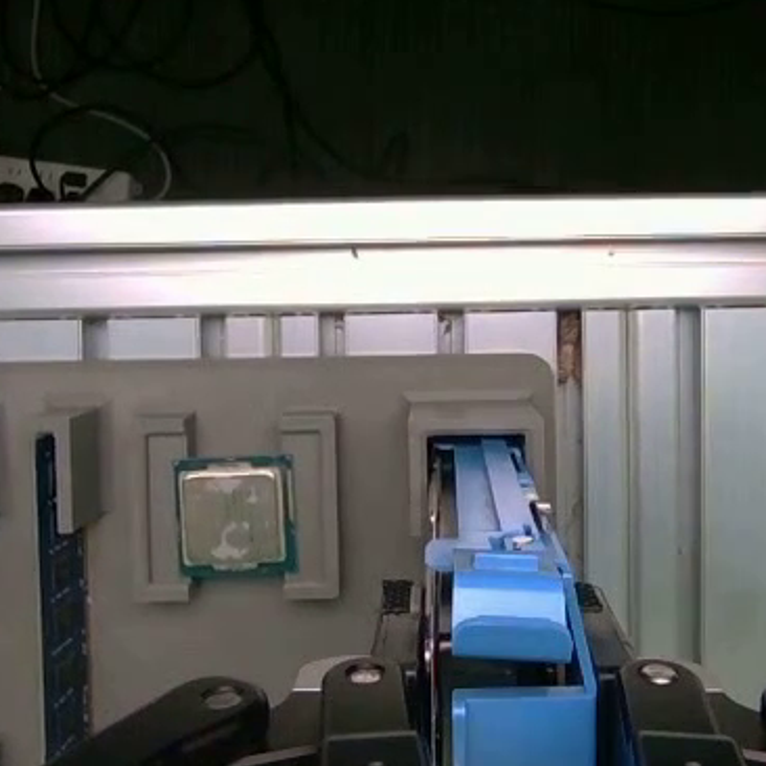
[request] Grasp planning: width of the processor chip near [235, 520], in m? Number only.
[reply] 0.037
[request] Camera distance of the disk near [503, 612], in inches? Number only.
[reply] 5.0
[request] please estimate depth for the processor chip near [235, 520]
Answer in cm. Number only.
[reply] 25.9
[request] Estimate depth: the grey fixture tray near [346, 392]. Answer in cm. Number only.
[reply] 27.1
